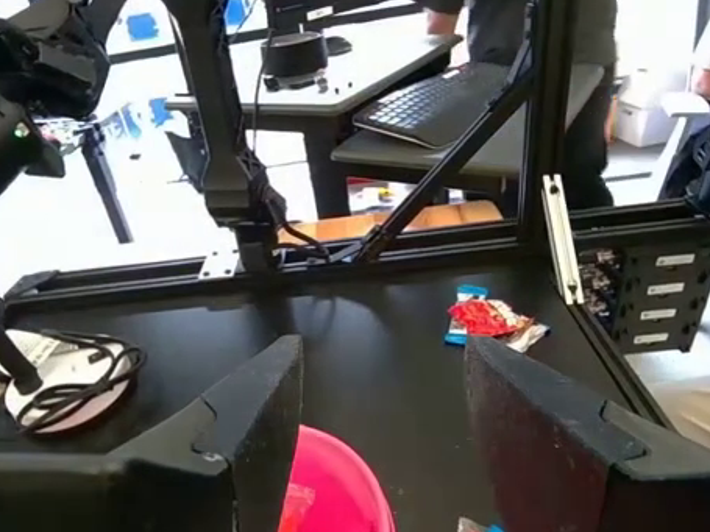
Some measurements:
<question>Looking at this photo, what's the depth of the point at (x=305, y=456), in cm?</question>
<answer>32.5cm</answer>
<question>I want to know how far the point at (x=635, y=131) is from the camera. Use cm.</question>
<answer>295.1cm</answer>
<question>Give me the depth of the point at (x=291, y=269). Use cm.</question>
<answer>66.8cm</answer>
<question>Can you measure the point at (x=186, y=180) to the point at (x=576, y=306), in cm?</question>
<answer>301.7cm</answer>
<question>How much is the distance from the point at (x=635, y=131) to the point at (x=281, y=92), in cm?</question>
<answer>266.7cm</answer>
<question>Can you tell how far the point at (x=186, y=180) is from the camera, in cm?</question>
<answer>320.9cm</answer>
